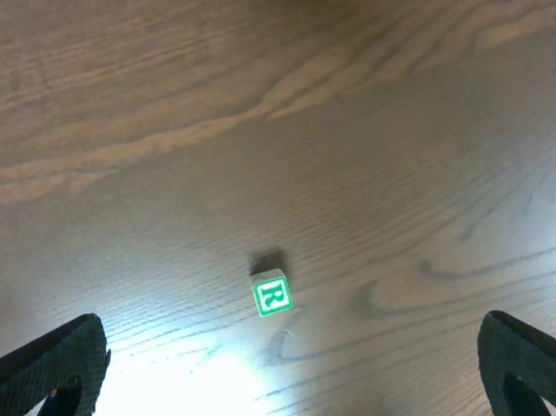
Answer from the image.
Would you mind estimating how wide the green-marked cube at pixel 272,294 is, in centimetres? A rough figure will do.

3 centimetres

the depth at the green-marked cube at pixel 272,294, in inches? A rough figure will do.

13 inches

